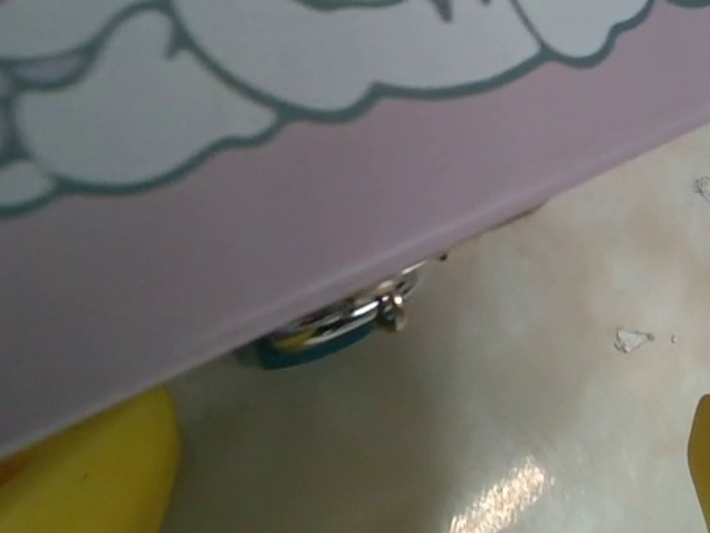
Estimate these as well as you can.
Across and up/down, how far is the padlock near 323,331 from where the TCP is pointing? Answer in a sentence.
Answer: Jog 1.9 centimeters to the left and 0.4 centimeters up.
Determine the axial distance between the fingertips and the padlock near 323,331. Tell me briefly.
Answer: About 1.7 centimeters.
